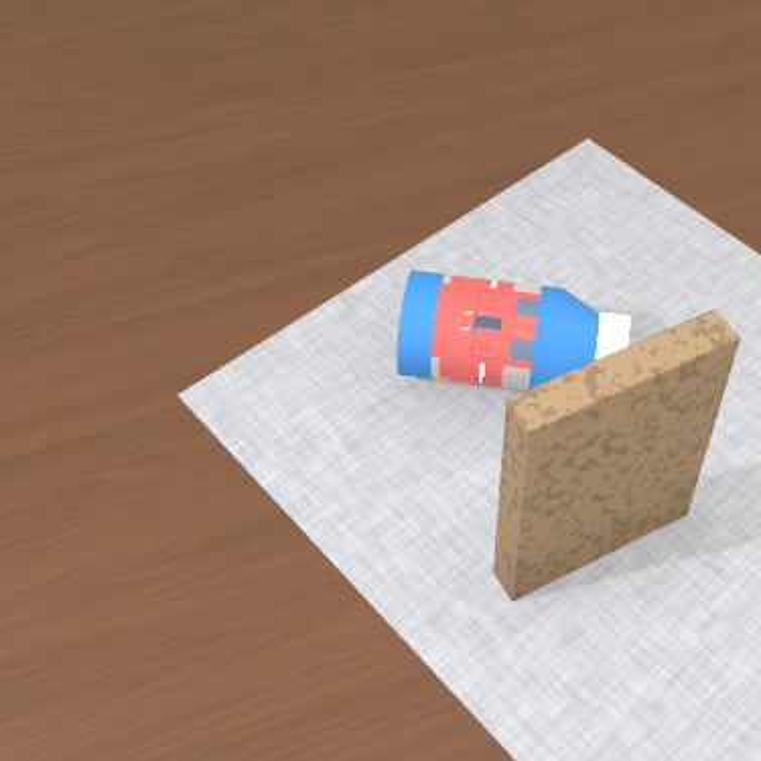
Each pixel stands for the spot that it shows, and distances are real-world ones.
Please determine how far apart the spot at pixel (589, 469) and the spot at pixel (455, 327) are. Approx. 4 inches.
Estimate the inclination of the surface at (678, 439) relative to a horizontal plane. Approx. 90 deg.
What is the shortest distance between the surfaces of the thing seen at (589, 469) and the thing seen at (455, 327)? Approx. 2 inches.
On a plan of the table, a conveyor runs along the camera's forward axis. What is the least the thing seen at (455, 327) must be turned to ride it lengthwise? Approx. 76 deg.
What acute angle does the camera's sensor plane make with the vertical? Approx. 52 deg.
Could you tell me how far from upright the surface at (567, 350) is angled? Approx. 35 deg.
